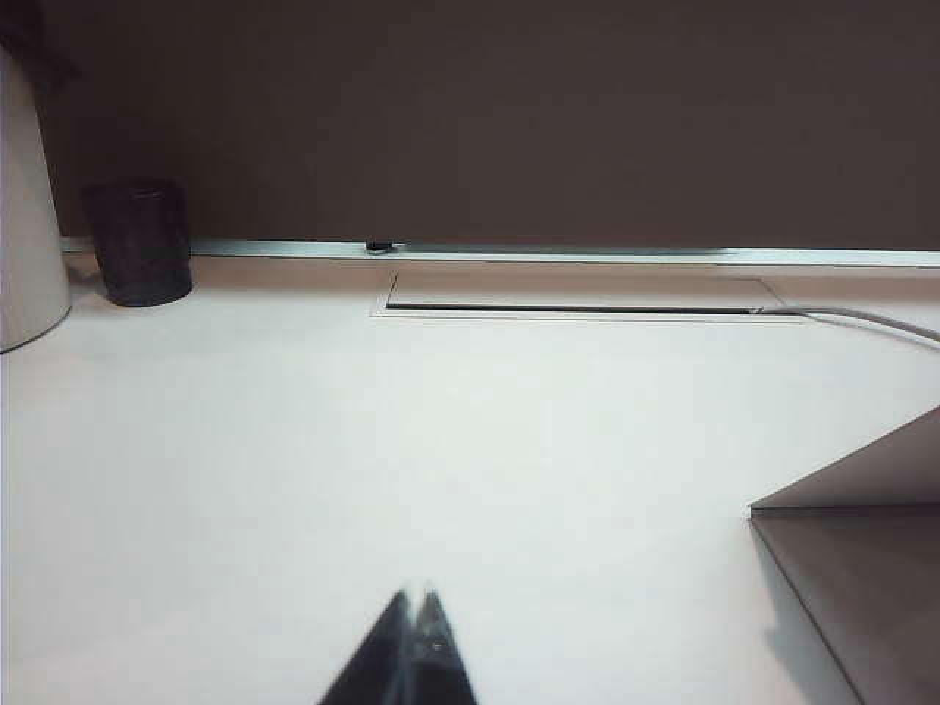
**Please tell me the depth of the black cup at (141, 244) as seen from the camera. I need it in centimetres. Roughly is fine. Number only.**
59

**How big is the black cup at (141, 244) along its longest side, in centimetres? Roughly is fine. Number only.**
11

